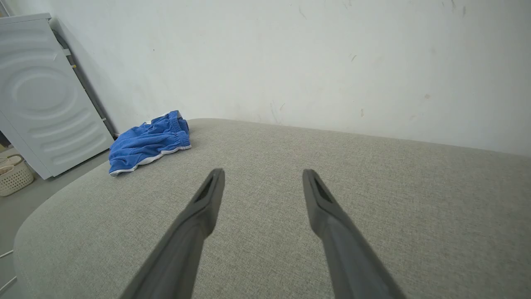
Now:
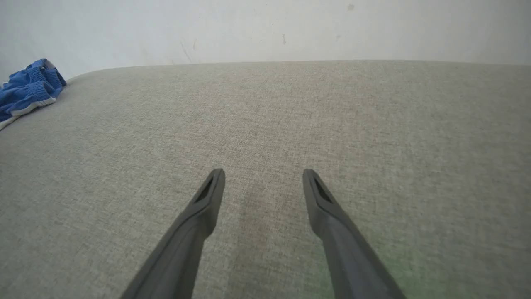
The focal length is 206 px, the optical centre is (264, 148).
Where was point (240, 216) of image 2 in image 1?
hidden
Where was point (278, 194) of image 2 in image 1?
[403, 261]
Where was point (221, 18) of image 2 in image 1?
[310, 92]
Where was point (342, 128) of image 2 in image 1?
[440, 217]
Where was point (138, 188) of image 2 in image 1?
[298, 237]
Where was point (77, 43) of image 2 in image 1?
[184, 92]
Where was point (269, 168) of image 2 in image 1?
[391, 240]
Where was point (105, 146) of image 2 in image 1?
[258, 199]
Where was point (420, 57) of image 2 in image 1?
[492, 144]
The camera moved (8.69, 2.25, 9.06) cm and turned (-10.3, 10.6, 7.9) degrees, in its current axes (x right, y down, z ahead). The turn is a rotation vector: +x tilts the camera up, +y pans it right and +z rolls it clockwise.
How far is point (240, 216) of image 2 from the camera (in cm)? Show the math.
In image 1: hidden, so can't triangulate
Estimated depth ≈ 10.9 cm
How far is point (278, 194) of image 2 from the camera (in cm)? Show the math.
In image 1: (403, 261)
Lens distortion: small
Without the rotation = (403, 261) rotated by (10.3, -10.6, -7.9) degrees = (356, 194)
Parallax in x = 356 - 278 = 78 px
Pixels from centre = 356 - 264 = 92 px
Depth = (focal length * move right - pixels from centre * move ahead) / parallax = (206 * 8.69 - 92 * 9.06) / 78 = (1790.14 - 833.52) / 78 = 956.62 / 78 = 12.3 cm
